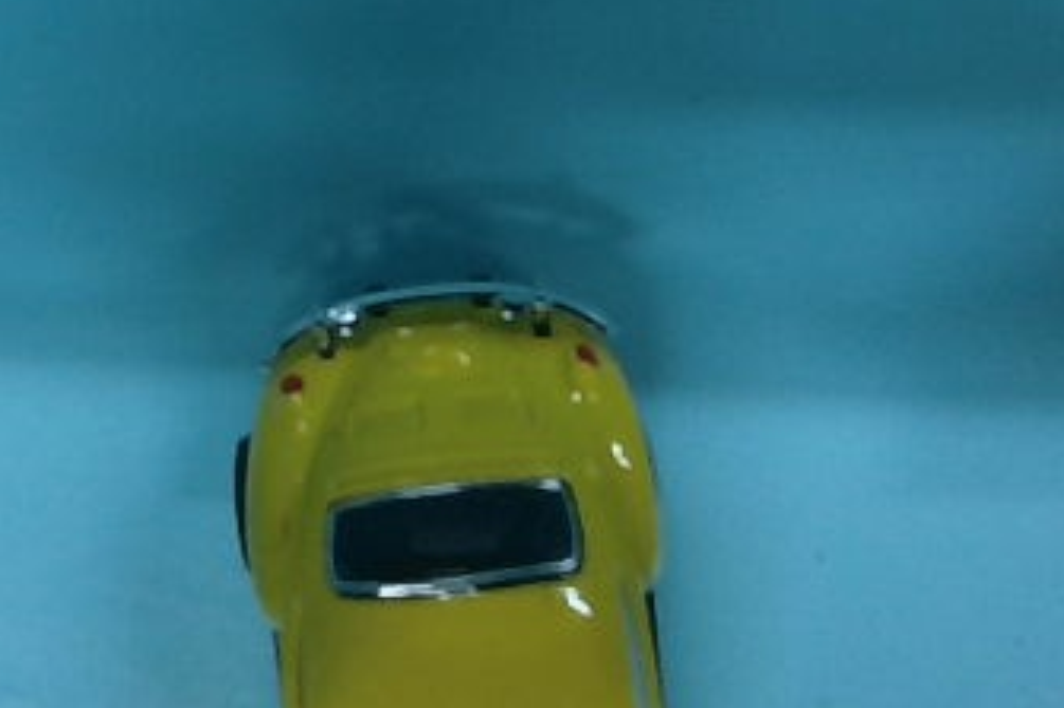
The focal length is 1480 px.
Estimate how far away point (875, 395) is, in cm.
18.4
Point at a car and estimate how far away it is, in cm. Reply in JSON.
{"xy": [443, 468], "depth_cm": 15.7}
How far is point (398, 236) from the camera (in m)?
0.18
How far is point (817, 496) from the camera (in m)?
0.19
